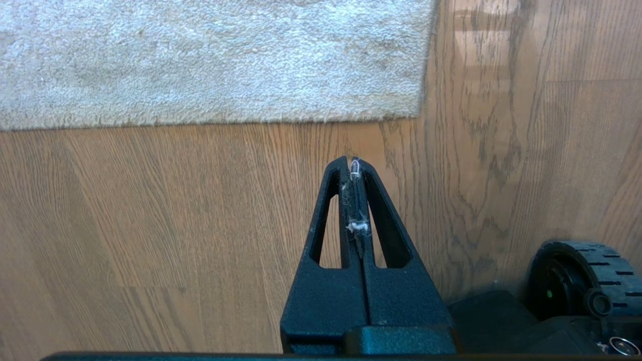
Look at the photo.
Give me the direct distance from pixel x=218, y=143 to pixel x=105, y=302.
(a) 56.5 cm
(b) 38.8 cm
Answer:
b
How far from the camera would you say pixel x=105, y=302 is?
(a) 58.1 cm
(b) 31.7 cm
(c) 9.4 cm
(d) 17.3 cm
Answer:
a
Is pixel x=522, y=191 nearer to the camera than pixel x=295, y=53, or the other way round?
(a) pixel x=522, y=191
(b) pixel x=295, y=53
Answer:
b
